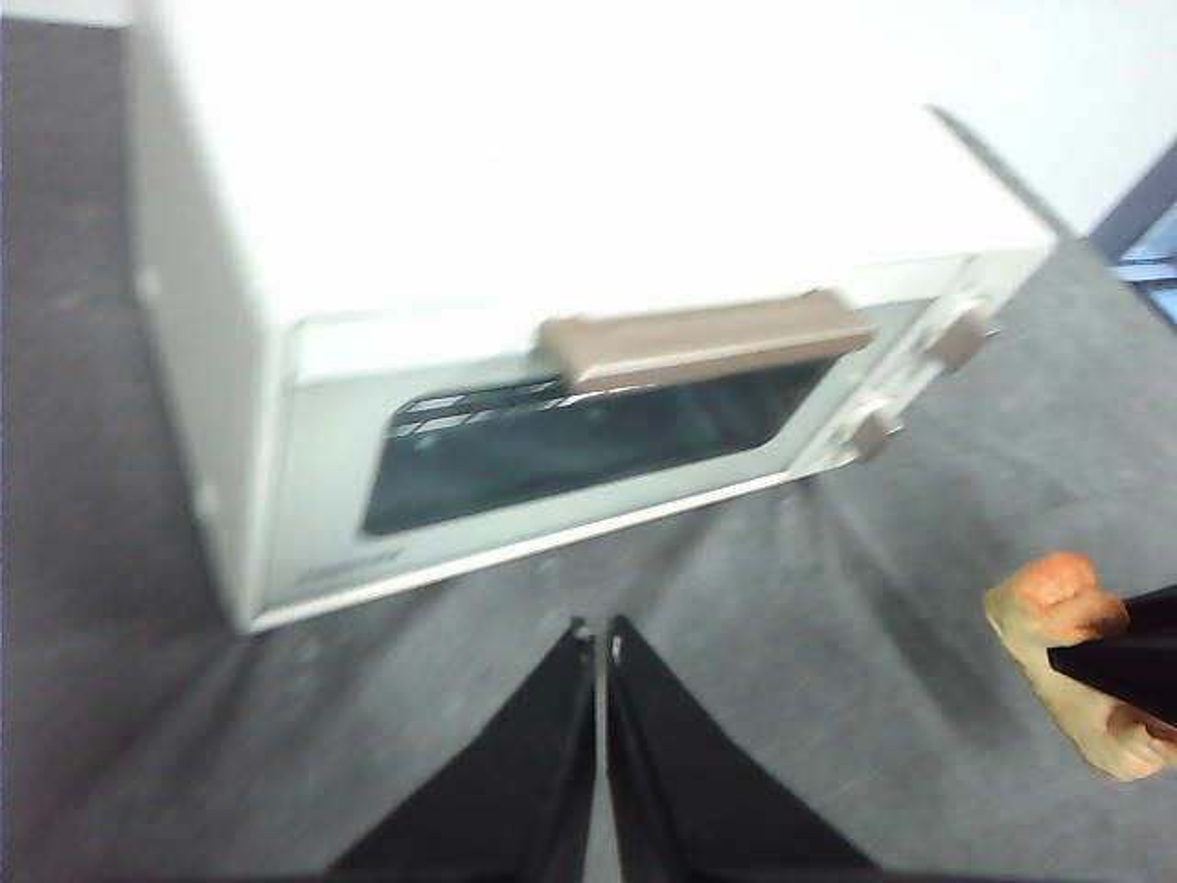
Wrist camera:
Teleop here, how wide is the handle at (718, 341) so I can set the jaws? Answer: ~2.4 cm
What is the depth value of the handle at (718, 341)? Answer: ~27.8 cm
